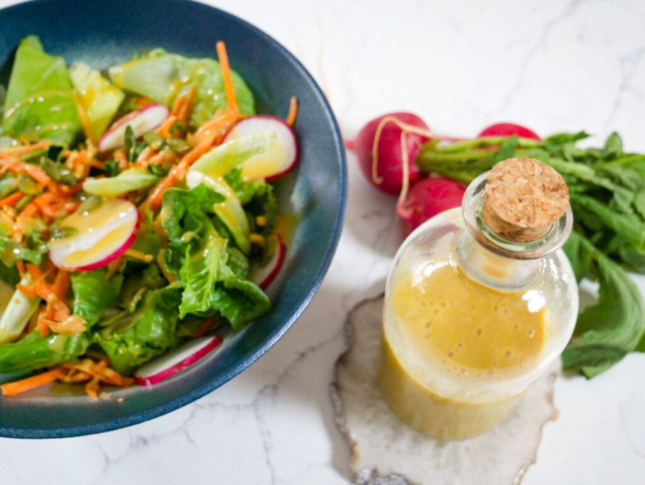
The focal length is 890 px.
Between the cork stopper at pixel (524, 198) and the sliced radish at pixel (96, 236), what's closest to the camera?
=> cork stopper
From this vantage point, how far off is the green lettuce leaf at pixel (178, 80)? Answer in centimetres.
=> 36.9
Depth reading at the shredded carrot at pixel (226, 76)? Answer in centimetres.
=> 35.8
